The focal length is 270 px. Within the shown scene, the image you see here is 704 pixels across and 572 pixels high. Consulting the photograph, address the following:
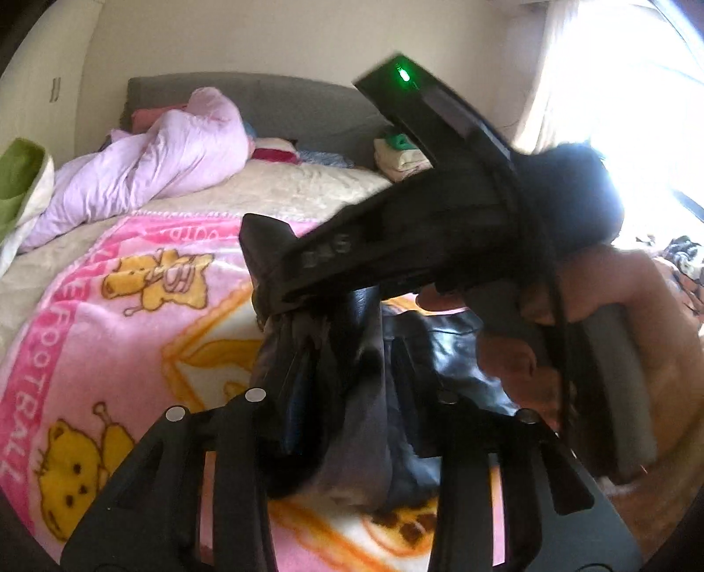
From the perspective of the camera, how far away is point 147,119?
122.0 cm

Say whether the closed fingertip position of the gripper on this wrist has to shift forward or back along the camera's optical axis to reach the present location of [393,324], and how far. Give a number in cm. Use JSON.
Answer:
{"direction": "forward", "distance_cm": 22.5}

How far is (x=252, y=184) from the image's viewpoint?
99.3 cm

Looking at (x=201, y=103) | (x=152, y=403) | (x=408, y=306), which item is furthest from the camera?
(x=201, y=103)

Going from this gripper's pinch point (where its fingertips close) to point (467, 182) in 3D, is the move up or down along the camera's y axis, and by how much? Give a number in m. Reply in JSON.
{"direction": "up", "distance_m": 0.059}

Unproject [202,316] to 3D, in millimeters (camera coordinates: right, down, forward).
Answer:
(-210, 51, 340)

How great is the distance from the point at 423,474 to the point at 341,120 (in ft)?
6.62

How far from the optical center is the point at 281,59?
58.60 inches

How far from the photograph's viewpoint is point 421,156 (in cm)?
153.3

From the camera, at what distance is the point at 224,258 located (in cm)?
46.0

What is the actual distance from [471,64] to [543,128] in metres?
1.17

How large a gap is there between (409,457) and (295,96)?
2049 mm

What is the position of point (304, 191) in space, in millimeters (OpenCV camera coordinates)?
(-186, -353, 1028)

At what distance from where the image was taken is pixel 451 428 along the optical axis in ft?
0.22

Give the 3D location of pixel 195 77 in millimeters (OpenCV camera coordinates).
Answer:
(-1133, -1478, 1310)

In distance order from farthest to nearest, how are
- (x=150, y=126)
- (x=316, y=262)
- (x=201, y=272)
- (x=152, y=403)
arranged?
(x=150, y=126)
(x=201, y=272)
(x=152, y=403)
(x=316, y=262)

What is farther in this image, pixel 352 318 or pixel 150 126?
pixel 150 126

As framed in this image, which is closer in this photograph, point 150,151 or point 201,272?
point 201,272

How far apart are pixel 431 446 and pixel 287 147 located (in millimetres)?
1825

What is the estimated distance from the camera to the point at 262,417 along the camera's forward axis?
2.98 inches

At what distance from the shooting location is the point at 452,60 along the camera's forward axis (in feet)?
5.75

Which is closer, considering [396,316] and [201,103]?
[396,316]

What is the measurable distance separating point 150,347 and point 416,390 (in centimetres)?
32.3

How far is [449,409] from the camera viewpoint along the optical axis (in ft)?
0.24

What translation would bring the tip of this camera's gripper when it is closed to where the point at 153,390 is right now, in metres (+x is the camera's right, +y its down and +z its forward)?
(-0.212, 0.084, 0.086)

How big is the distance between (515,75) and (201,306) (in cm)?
262.0

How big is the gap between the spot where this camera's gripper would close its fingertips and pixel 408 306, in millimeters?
360
